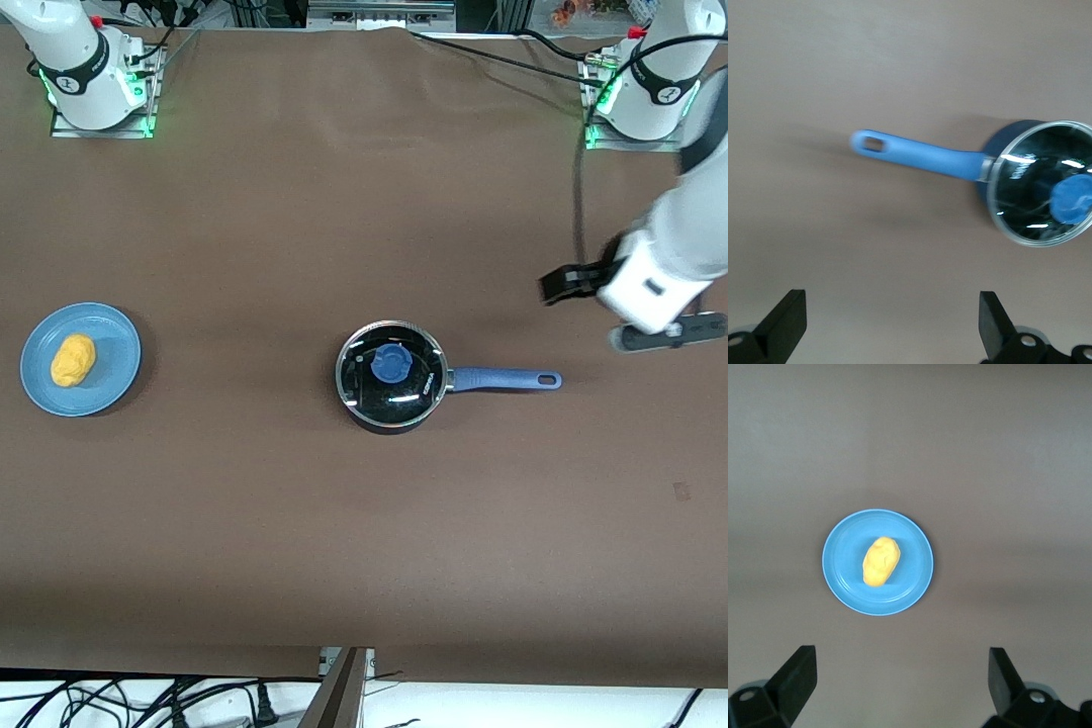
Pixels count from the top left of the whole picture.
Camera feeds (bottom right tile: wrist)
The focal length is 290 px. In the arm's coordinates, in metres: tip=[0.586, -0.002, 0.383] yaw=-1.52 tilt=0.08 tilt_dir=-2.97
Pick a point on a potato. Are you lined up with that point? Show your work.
Potato: at (880, 563)
Where the gripper would land: (914, 539)
Offset right in the image ≈ -0.056 m
Offset up in the image ≈ -0.029 m
Image right, in the arm's axes = (cos(yaw), sin(yaw)) = (cos(-1.52), sin(-1.52)) = (0.051, -0.999)
Image up, in the arm's axes = (-sin(yaw), cos(yaw)) = (0.999, 0.051)
Move = offset right × image right + offset up × image up = -0.056 × (0.051, -0.999) + (-0.029) × (0.999, 0.051) = (-0.032, 0.054) m
Goal = tip + move = (0.586, -0.002) + (-0.032, 0.054) = (0.554, 0.052) m
Length of the move = √((-0.032)² + 0.054²) = 0.063 m
Lined up (within 0.02 m)? 0.063 ≥ 0.02, so no
